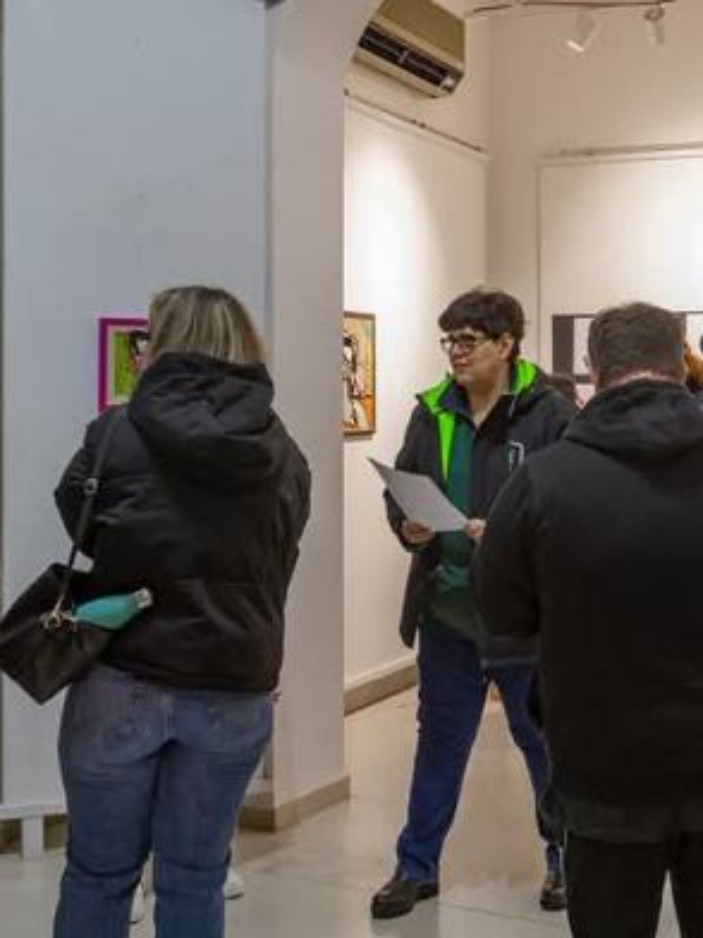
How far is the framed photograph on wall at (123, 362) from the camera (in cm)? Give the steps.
Edges: (115, 316), (115, 405)
Real size ~ 27.3 cm
Apparent size = 405 - 316 = 89 px
Focal length ~ 1640 px
Depth = focal length * real size / apparent size = 1640 * 27.3 / 89 = 503.1 cm
